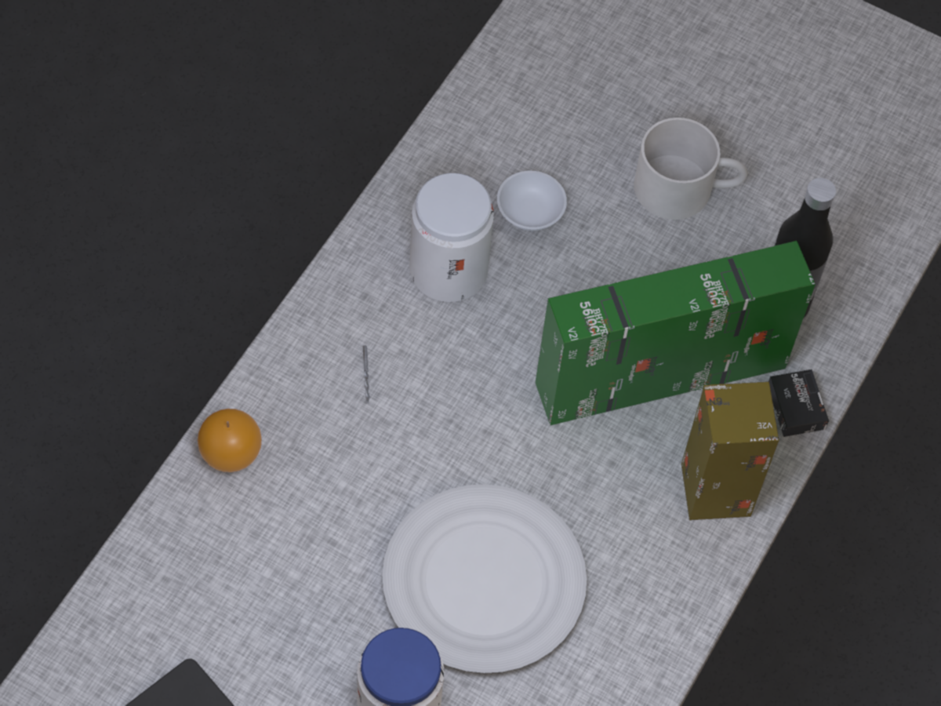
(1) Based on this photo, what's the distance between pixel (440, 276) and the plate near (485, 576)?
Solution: 0.35 m.
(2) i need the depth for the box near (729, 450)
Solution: 2.26 m.
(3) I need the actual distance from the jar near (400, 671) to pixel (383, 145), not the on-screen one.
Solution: 1.42 m.
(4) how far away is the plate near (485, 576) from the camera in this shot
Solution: 2.36 m.
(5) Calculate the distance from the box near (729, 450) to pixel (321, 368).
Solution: 0.49 m.
